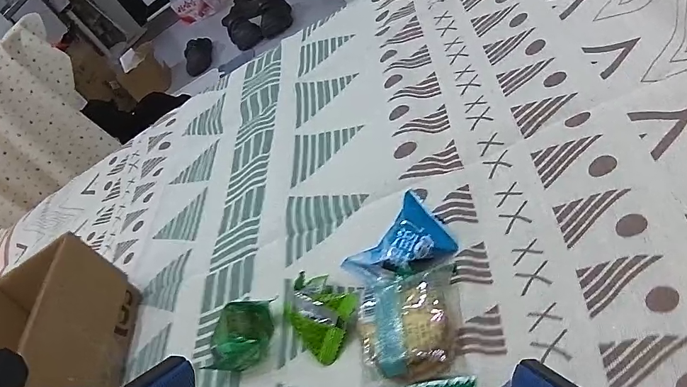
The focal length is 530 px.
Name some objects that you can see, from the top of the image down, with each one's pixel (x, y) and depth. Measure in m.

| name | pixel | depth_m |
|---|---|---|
| black shoe | [243, 33] | 1.866 |
| black shoe | [198, 52] | 2.025 |
| brown cardboard box | [149, 76] | 2.046 |
| blue snack packet | [416, 239] | 0.299 |
| bright green candy wrapper | [320, 315] | 0.303 |
| clear cookie packet | [407, 324] | 0.265 |
| bright green candy wrapper | [243, 331] | 0.321 |

